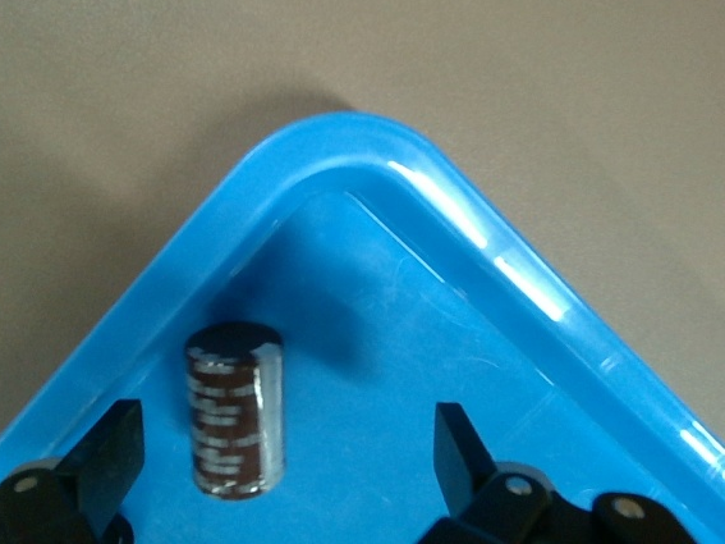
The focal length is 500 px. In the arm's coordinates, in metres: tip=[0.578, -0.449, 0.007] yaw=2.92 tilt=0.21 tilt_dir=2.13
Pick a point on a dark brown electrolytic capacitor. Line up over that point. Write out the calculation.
Dark brown electrolytic capacitor: pixel (235, 410)
Where the gripper would land: (286, 412)
Error right in the image ≈ -0.016 m
Error up in the image ≈ 0.023 m
Image right, in the arm's axes = (cos(yaw), sin(yaw)) = (cos(2.92), sin(2.92)) = (-0.976, 0.220)
Image up, in the arm's axes = (-sin(yaw), cos(yaw)) = (-0.220, -0.976)
Move = error right * image right + error up * image up = -0.016 * (-0.976, 0.220) + 0.023 * (-0.220, -0.976) = (0.011, -0.026) m
Goal = tip + move = (0.578, -0.449) + (0.011, -0.026) = (0.589, -0.475) m
Length of the move = sqrt(0.011^2 + (-0.026)^2) = 0.028 m
Lined up before moving (within 0.02 m)? 0.028 >= 0.02, so no
